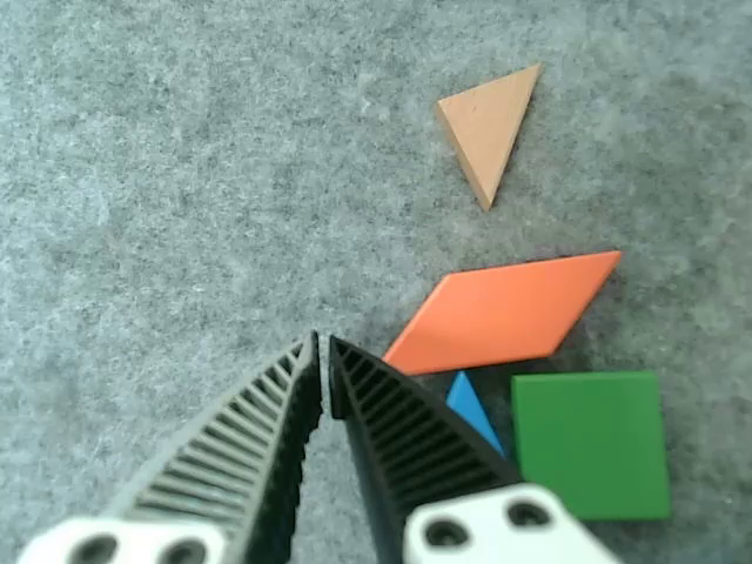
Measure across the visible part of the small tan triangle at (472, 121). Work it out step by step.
Physical span ≈ 2.4 cm
Edges: (437, 109), (515, 137)
Apparent span = √((515 - 437)² + (137 - 109)²) = 83 px
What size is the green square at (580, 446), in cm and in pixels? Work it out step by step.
Physical span ≈ 3.6 cm
Edges: (517, 449), (663, 444)
Apparent span = √((663 - 517)² + (449 - 444)²) = 146 px
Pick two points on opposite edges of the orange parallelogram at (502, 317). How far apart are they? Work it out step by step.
Physical span ≈ 2.4 cm
Edges: (496, 267), (509, 361)
Apparent span = √((509 - 496)² + (361 - 267)²) = 95 px
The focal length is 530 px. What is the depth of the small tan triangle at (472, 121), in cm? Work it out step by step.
Depth = focal length · physical span / apparent span = 530 · 2.4 / 83 = 15.3 cm
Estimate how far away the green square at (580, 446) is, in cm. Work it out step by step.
Depth = focal length · physical span / apparent span = 530 · 3.6 / 146 = 13.1 cm
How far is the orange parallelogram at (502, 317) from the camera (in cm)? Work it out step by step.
Depth = focal length · physical span / apparent span = 530 · 2.4 / 95 = 13.4 cm
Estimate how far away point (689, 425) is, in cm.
14.3
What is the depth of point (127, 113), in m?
0.168
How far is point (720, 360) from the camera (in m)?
0.145
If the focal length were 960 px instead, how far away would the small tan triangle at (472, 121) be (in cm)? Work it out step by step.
Depth = focal length · physical span / apparent span = 960 · 2.4 / 83 = 27.8 cm
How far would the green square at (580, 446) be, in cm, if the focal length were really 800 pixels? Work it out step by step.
Depth = focal length · physical span / apparent span = 800 · 3.6 / 146 = 19.7 cm
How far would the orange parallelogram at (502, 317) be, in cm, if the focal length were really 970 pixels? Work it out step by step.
Depth = focal length · physical span / apparent span = 970 · 2.4 / 95 = 24.5 cm
